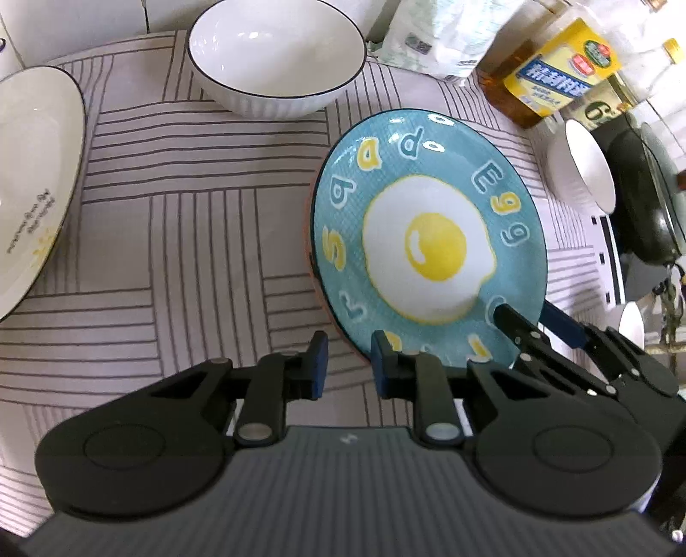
1. camera to the blue plate near (429, 240) longer than camera to the striped cloth near (193, 240)? Yes or no?
Yes
2. Find the distance between the white ribbed bowl near (277, 56) and the camera. Give it in inches. Use a full sentence.
The white ribbed bowl near (277, 56) is at a depth of 8.3 inches.
3. Which is at a greater distance from the camera, the spot at (145, 337) or the spot at (378, 158)? Use a full sentence.
In this photo, of the spot at (145, 337) and the spot at (378, 158), the more distant one is the spot at (378, 158).
4. What's the distance to the spot at (552, 370) from the camera position (inches)? Use a full sentence.
The camera sees the spot at (552, 370) at a depth of 5.7 inches.
5. Determine whether the spot at (476, 173) is positioned farther from the camera than the spot at (241, 433). Yes or no?
Yes
6. Find the depth of the spot at (417, 316). Give it in inches. Use a full sentence.
Relative to the camera, the spot at (417, 316) sits at a depth of 8.5 inches.
